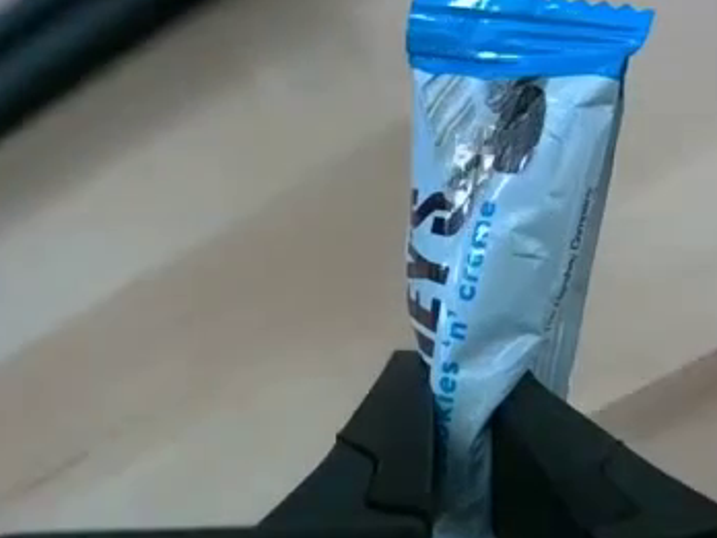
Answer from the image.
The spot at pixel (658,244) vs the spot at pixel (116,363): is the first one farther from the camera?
No.
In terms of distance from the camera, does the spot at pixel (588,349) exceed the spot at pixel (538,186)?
Yes.
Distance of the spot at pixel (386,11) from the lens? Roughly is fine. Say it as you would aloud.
One hundred sixty-six millimetres.
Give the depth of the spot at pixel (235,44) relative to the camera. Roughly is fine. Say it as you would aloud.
One hundred seventy-six millimetres.
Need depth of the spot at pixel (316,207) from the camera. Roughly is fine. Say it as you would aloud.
One hundred seventy-three millimetres.
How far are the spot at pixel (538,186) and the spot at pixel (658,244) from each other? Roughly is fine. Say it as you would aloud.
Eighty-seven millimetres.
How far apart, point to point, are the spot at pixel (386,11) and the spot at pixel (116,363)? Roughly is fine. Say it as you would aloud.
One hundred seventeen millimetres.
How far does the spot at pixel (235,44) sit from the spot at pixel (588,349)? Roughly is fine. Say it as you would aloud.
One hundred eighteen millimetres.
